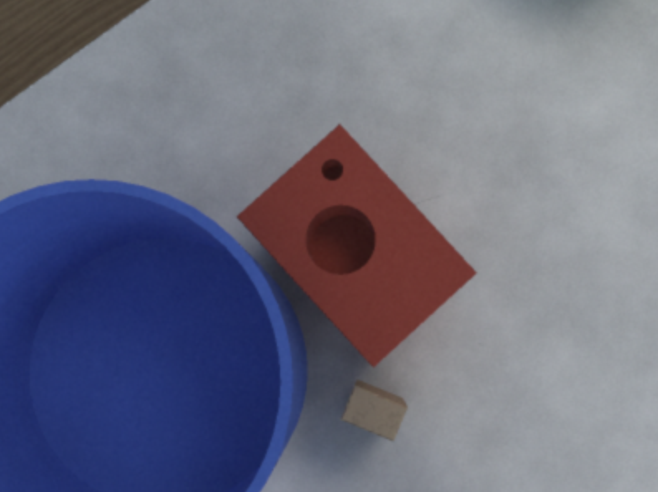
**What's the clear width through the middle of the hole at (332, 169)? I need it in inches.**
About 0.4 inches

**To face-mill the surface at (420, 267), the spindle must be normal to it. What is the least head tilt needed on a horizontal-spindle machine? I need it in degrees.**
About 90°

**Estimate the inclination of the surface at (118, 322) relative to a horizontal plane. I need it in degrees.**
About 0°

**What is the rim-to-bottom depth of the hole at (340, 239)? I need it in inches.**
About 0.9 inches

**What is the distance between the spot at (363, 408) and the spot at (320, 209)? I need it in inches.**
About 3.5 inches

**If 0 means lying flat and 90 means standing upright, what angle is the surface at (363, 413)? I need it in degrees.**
About 0°

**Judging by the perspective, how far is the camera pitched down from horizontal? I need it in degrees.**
About 81°

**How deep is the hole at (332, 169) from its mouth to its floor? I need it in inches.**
About 0.5 inches

